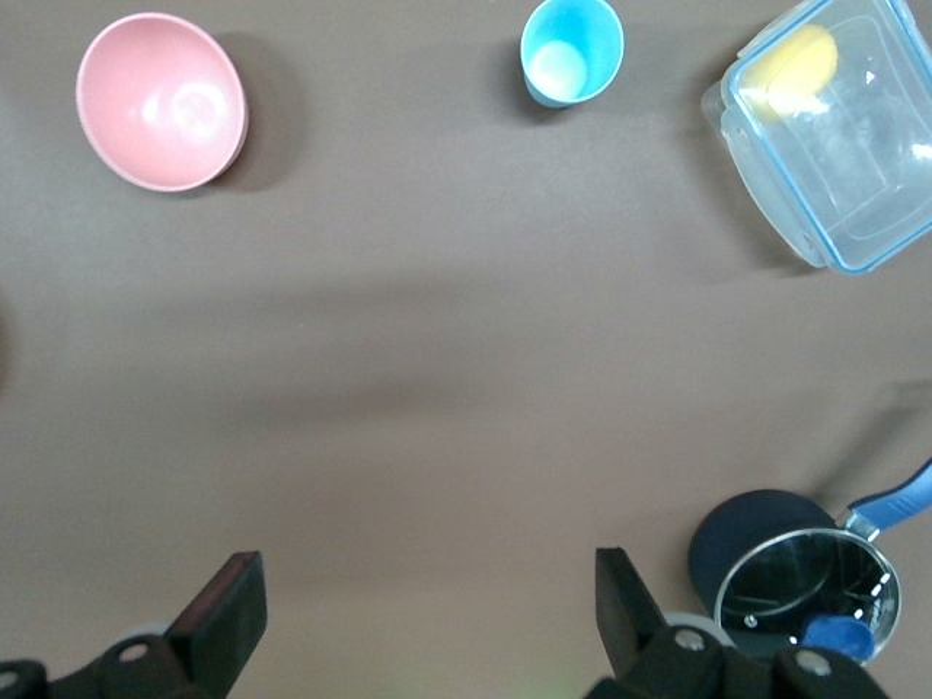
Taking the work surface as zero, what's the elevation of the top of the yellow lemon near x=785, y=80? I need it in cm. 6.1
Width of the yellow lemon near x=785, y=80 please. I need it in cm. 6.1
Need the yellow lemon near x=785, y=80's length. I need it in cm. 8.5
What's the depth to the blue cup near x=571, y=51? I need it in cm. 48.4
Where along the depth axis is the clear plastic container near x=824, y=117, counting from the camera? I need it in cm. 45.6
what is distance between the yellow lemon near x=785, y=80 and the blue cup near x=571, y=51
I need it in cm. 17.5
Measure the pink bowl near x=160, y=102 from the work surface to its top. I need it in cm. 4.3
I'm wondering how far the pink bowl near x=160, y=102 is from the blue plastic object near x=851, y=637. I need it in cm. 76.8
